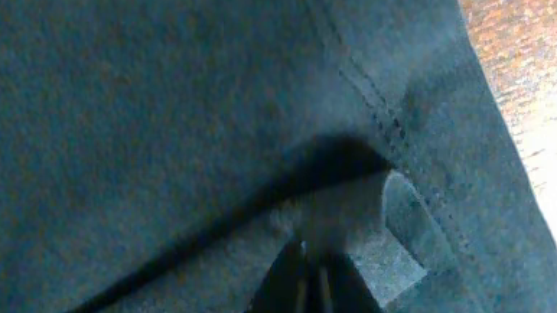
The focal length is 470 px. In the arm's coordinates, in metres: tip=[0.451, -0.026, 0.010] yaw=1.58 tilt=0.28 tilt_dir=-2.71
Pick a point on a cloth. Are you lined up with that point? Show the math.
Cloth: pixel (163, 52)
Spot straight below the gripper: (316, 242)
Gap right in the image ≈ -0.036 m
Gap up in the image ≈ 0.041 m
Image right, in the arm's axes = (cos(yaw), sin(yaw)) = (cos(1.58), sin(1.58)) = (-0.009, 1.000)
Image up, in the arm's axes = (-sin(yaw), cos(yaw)) = (-1.000, -0.009)
Move = gap right × image right + gap up × image up = -0.036 × (-0.009, 1.000) + 0.041 × (-1.000, -0.009) = (-0.041, -0.036) m
Target = tip + move = (0.451, -0.026) + (-0.041, -0.036) = (0.410, -0.062) m
Length of the move = √((-0.041)² + (-0.036)²) = 0.055 m
Lined up (within 0.02 m)? 0.055 ≥ 0.02, so no
